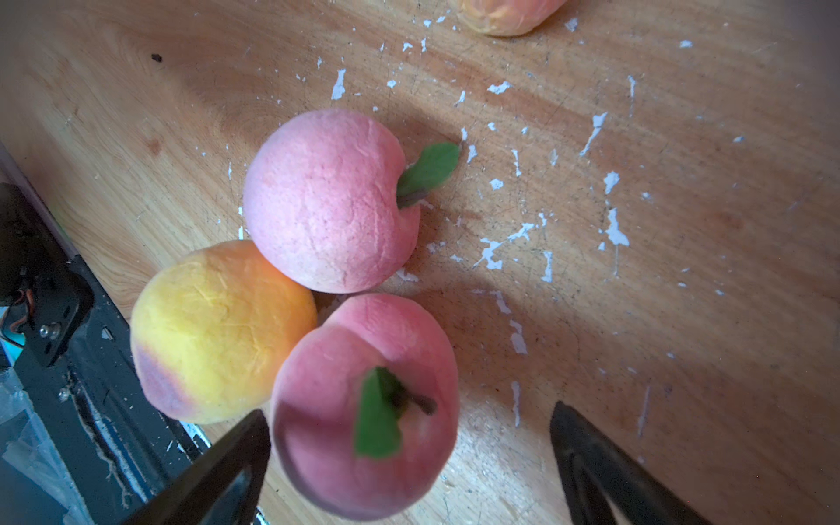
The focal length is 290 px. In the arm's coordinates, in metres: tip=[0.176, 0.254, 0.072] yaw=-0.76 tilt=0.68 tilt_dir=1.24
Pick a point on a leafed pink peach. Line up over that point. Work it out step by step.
Leafed pink peach: pixel (364, 408)
Where the gripper would land: (412, 423)
Offset right in the picture ≈ -0.010 m
Offset up in the picture ≈ 0.007 m
Picture right, in the arm's axes = (cos(yaw), sin(yaw)) = (cos(-0.76), sin(-0.76)) = (0.725, -0.689)
Picture up, in the arm's axes = (-sin(yaw), cos(yaw)) = (0.689, 0.725)
Move = offset right × picture right + offset up × picture up = -0.010 × (0.725, -0.689) + 0.007 × (0.689, 0.725) = (-0.002, 0.012) m
Goal = tip + move = (0.176, 0.254) + (-0.002, 0.012) = (0.174, 0.266) m
Length of the move = √((-0.002)² + 0.012²) = 0.012 m
Lined up before moving (within 0.02 m)? 0.012 < 0.02, so yes
